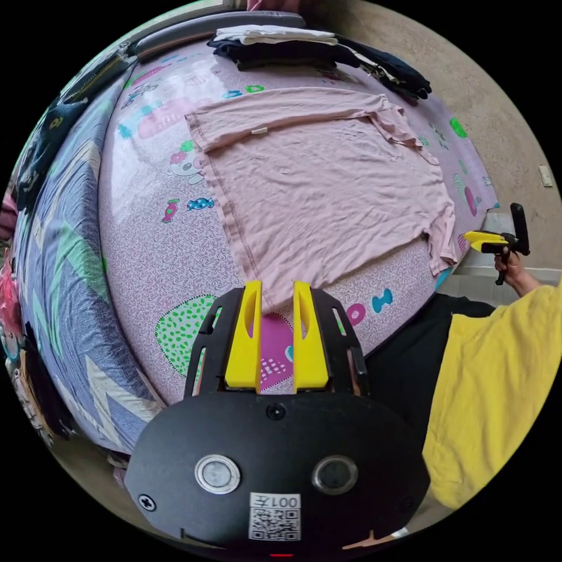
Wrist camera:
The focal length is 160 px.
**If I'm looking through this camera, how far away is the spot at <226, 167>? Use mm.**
209 millimeters

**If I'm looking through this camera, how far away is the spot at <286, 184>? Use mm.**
223 millimeters

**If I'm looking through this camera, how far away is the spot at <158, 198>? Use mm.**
198 millimeters

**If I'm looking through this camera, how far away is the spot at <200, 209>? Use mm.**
211 millimeters

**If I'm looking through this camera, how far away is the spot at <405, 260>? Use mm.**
260 millimeters

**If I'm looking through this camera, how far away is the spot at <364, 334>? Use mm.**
256 millimeters

